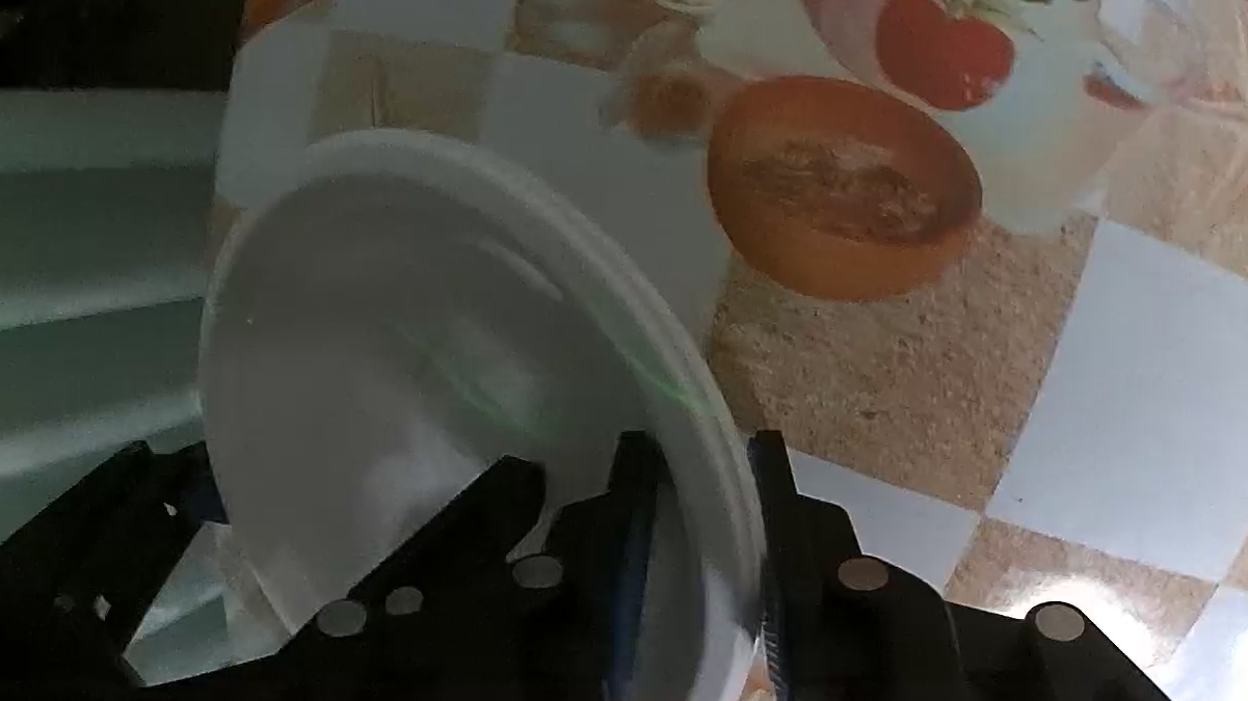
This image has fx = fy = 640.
> If one sentence says the bowl near (837, 188) is not left of centre and another says the bowl near (837, 188) is not right of centre, which sentence is correct, the second or the first?
The first
> From the camera's own point of view, is the bowl near (837, 188) toward its right or left?
Right
> For someone behind the camera facing the same way, is the white round plate near (421, 314) on their right-hand side?
No
